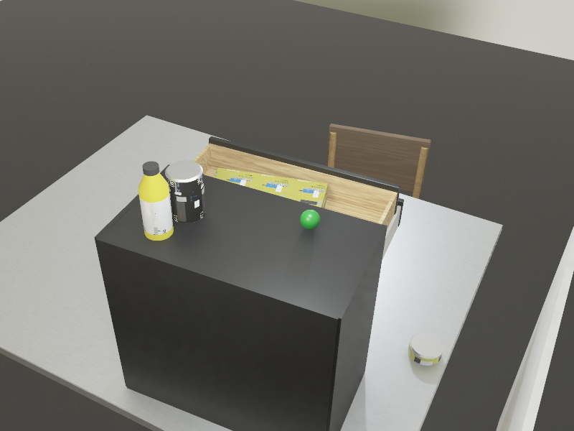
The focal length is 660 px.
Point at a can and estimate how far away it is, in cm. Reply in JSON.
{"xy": [186, 191], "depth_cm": 127.9}
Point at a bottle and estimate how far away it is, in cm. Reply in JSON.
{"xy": [155, 203], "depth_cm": 123.5}
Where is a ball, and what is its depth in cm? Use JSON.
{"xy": [310, 219], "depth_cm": 130.3}
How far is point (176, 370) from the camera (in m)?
1.45
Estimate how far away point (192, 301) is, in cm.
128.1
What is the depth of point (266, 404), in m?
1.39
